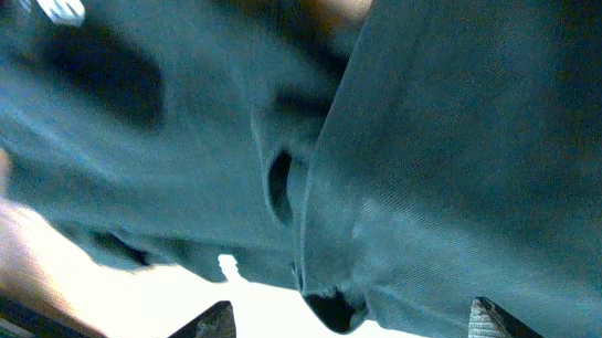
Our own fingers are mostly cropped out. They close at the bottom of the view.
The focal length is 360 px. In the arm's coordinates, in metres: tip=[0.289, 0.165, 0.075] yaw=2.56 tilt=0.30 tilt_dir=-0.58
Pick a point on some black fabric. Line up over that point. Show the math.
Black fabric: at (497, 144)
Going straight down, the gripper lands at: (389, 236)
Offset right in the image ≈ 0.035 m
Offset up in the image ≈ 0.036 m
Image right, in the arm's axes = (cos(yaw), sin(yaw)) = (cos(2.56), sin(2.56)) = (-0.836, 0.549)
Image up, in the arm's axes = (-sin(yaw), cos(yaw)) = (-0.549, -0.836)
Move = offset right × image right + offset up × image up = 0.035 × (-0.836, 0.549) + 0.036 × (-0.549, -0.836) = (-0.049, -0.011) m
Goal = tip + move = (0.289, 0.165) + (-0.049, -0.011) = (0.240, 0.154) m
Distance to move = √((-0.049)² + (-0.011)²) = 0.050 m
Lined up to begin with (within 0.02 m)? 0.050 ≥ 0.02, so no
